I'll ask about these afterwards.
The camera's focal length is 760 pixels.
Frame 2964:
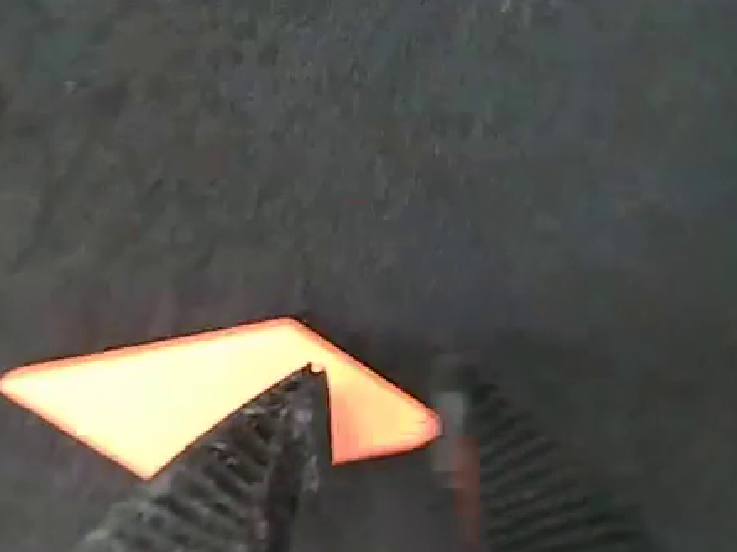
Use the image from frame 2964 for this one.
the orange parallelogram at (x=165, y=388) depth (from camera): 5.0 inches.
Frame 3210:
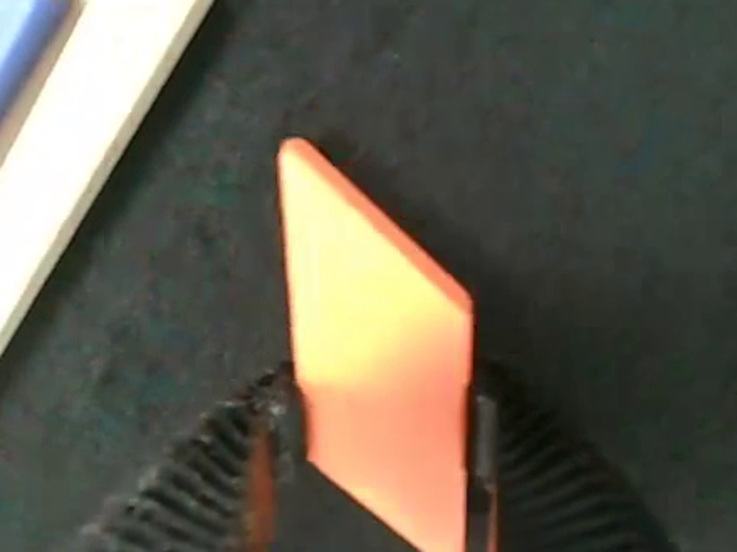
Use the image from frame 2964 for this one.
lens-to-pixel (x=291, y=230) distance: 5.1 inches.
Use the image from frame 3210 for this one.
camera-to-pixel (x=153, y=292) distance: 4.6 inches.
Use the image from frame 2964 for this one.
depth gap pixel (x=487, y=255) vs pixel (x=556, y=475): 1.3 inches.
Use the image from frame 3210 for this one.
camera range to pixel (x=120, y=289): 4.6 inches.
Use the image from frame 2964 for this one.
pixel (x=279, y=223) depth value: 5.1 inches.
